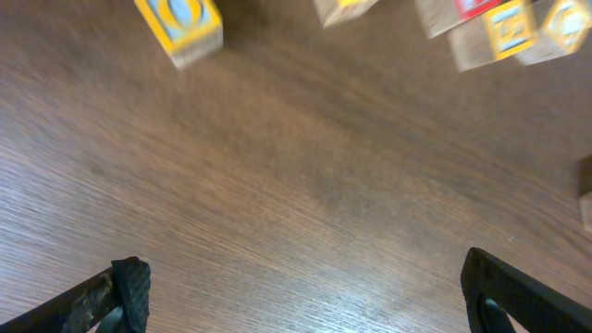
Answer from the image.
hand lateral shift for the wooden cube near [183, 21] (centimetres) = left: 5.2
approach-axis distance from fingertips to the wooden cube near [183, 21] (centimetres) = 8.4
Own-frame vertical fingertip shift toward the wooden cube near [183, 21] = up
